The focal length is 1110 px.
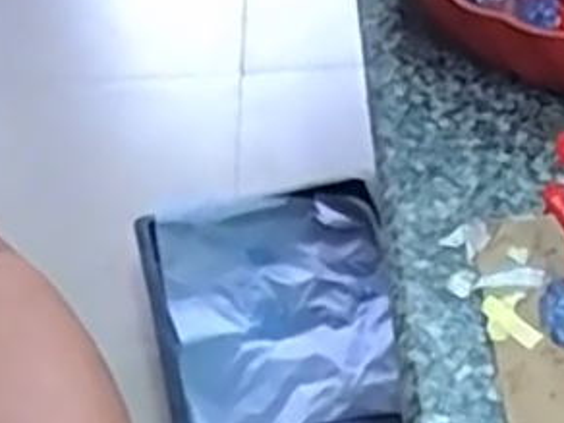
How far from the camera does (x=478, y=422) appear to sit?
1.174 ft

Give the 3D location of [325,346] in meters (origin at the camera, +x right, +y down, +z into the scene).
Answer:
(0.052, 0.152, 1.270)

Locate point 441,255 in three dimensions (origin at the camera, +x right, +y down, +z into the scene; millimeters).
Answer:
(61, 17, 420)

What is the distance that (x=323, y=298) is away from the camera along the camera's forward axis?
1.345 m

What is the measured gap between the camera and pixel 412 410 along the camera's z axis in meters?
0.367

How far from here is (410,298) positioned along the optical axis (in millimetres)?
405

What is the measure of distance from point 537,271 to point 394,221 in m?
0.064

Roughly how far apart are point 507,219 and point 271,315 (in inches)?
35.93

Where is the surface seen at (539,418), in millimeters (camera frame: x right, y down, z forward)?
(83, 67, 354)

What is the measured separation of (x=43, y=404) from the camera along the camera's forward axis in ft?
1.028

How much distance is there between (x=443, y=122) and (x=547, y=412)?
16.8 cm

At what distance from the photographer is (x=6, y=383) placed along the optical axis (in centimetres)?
32.1

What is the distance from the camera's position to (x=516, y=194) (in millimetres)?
442

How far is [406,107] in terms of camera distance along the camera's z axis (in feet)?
1.630

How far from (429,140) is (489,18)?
5.9cm

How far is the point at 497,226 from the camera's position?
0.427 m
